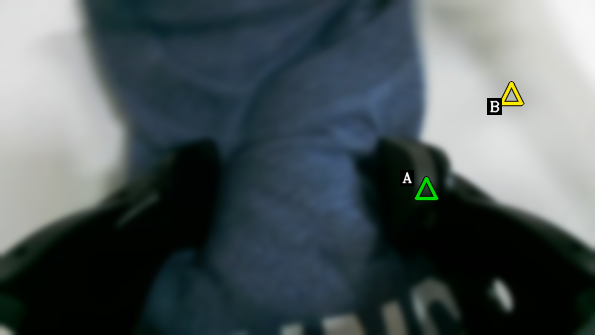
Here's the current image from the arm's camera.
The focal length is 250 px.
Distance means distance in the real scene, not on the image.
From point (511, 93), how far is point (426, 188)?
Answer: 11.7 cm
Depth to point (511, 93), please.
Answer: 13.8 cm
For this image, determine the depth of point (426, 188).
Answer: 6.9 cm
